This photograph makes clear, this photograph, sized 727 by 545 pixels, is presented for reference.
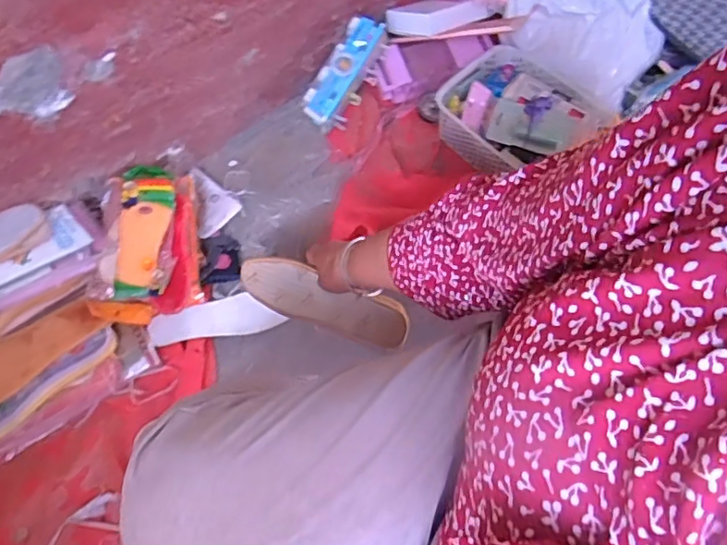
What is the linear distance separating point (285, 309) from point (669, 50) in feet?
2.660

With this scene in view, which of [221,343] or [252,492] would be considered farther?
[221,343]

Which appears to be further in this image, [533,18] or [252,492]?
[533,18]

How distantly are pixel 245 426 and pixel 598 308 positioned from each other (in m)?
0.239

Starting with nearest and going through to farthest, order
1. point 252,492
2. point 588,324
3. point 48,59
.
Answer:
point 588,324, point 252,492, point 48,59

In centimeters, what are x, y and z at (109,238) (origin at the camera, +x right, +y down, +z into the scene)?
(-36.8, -4.9, 83.4)

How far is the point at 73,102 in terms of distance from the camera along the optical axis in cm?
72.9

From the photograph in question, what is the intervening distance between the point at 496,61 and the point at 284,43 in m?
0.370

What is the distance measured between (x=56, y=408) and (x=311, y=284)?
385 millimetres

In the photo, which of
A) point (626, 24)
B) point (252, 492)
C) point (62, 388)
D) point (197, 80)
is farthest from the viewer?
point (626, 24)

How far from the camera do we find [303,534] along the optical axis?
363 millimetres

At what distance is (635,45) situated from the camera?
0.980 meters

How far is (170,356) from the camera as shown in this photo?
831 mm

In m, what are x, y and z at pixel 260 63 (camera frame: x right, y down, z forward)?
(-0.163, -0.332, 0.911)

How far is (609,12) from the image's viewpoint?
919mm

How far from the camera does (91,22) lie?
66.8 cm

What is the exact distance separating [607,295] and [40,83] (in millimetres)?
688

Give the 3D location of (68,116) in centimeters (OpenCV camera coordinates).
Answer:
(-37.8, -20.0, 73.9)

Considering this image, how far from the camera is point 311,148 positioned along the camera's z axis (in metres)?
1.002

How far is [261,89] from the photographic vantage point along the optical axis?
3.158 ft

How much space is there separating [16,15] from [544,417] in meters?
0.651

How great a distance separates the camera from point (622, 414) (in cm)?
21.8
